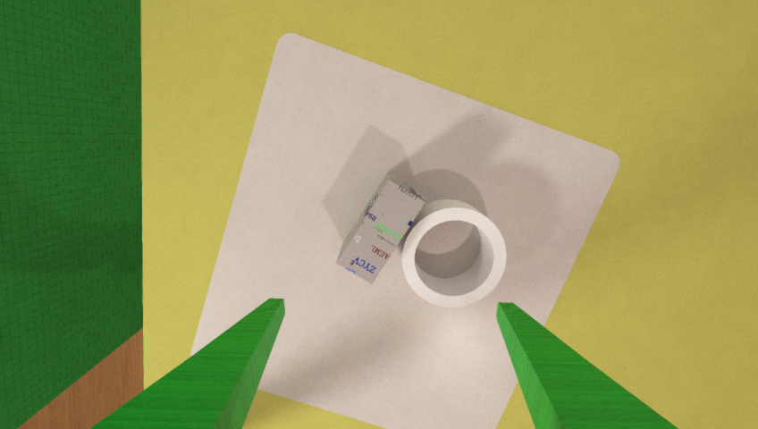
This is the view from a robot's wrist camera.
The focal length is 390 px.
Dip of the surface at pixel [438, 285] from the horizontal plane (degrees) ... 90
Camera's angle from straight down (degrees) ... 12
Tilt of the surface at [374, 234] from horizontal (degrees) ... 0
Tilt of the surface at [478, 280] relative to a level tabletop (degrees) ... 89
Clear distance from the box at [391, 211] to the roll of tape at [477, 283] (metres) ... 0.007
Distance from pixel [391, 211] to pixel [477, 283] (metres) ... 0.120
